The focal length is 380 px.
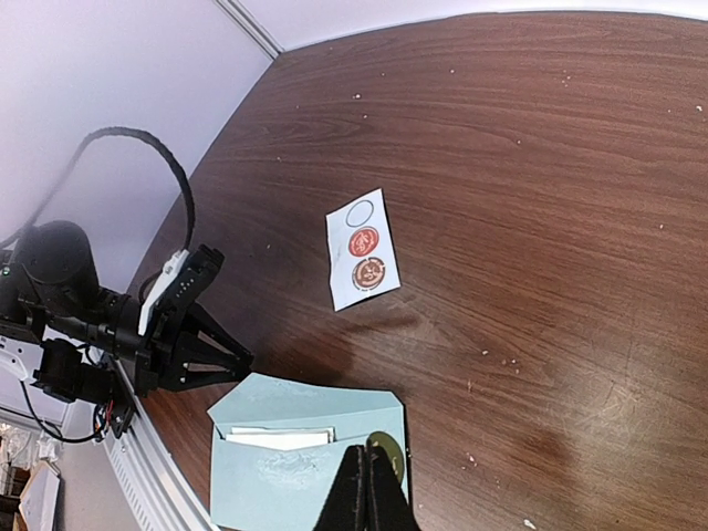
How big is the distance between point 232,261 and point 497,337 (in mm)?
343

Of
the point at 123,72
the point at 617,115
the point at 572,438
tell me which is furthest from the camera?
the point at 123,72

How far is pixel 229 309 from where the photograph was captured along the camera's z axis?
42.5 cm

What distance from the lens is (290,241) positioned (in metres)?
0.417

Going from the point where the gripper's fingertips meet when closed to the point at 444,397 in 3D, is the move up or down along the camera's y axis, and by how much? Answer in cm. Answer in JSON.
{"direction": "down", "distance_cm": 4.1}

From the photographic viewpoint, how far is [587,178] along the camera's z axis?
25.8 centimetres

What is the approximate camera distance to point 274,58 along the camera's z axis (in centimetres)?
78.1

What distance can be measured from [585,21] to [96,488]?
3.191ft

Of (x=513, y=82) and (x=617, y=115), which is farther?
(x=513, y=82)

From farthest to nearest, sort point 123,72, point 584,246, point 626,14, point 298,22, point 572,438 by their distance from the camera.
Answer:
point 298,22 → point 123,72 → point 626,14 → point 584,246 → point 572,438

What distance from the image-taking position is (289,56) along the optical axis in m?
0.701

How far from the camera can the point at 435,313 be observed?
0.285 metres

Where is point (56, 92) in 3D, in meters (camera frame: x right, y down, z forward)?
(-0.554, -0.313, 0.481)

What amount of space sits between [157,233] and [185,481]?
1.583ft

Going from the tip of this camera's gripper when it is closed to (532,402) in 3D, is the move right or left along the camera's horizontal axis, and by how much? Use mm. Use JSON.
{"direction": "right", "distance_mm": 112}

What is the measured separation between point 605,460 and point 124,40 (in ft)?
2.983

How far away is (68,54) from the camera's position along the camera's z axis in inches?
18.61

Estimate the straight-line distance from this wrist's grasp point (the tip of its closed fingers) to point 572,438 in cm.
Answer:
17.5

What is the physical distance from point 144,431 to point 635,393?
549 mm

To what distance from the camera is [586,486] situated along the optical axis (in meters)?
0.173

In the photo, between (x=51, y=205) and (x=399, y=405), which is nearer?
(x=399, y=405)

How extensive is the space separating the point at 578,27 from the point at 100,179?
2.638 ft

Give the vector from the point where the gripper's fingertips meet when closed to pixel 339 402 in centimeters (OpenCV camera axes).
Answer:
(-1.8, 5.9, 20.1)

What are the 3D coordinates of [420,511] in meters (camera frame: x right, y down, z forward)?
(0.043, 0.173, 0.220)

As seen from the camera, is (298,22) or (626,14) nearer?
(626,14)

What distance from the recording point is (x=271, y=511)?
0.908 ft

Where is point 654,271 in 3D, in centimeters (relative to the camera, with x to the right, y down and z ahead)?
(20.3, 0.6, 20.3)
